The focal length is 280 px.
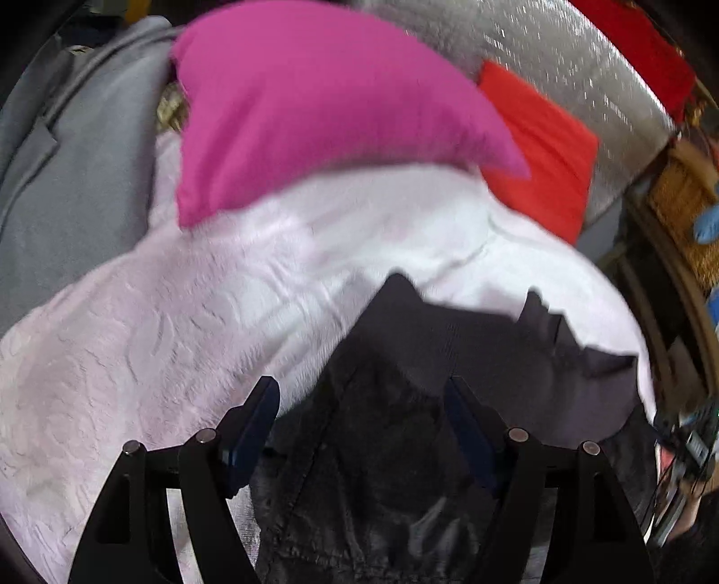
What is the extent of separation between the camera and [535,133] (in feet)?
1.329

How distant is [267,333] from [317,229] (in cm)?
11.0

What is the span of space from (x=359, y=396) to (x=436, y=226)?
20.2 cm

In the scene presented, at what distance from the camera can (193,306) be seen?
0.620 ft

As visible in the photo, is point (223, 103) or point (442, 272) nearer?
point (223, 103)

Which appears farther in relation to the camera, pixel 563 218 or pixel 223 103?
pixel 563 218

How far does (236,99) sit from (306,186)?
13.5cm

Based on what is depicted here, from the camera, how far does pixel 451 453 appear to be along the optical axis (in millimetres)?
155

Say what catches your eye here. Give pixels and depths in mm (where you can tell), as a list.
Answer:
- large black jacket (405, 427): 160 mm
- silver quilted panel (562, 50)
- pale pink bedspread (135, 351): 154 mm
- grey garment (77, 162)
- magenta pillow (306, 112): 123 mm
- red pillow (544, 148): 413 mm

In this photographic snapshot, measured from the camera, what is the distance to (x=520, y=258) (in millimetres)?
354

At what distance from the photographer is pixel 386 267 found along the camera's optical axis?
0.267 m

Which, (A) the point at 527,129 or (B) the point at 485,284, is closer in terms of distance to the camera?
(B) the point at 485,284

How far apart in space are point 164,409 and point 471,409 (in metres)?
0.181

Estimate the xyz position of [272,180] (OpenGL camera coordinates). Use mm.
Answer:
(-54, 79, -151)

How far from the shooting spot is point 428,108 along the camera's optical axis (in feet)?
0.496

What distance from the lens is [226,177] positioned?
0.133 metres

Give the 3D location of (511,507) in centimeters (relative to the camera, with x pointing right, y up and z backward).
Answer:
(3.4, -4.5, -4.3)

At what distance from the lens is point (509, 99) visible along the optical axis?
1.268 ft
